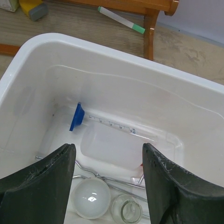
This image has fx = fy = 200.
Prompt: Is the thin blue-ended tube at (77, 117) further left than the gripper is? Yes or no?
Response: yes

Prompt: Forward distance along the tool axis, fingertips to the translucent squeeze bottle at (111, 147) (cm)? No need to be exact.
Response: 12

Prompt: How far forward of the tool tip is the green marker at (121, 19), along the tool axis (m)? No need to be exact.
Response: 0.40

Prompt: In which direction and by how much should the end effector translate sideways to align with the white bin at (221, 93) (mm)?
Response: right 147

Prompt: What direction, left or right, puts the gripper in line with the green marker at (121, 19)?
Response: right

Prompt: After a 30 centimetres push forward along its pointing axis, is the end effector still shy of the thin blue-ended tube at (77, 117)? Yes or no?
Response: no

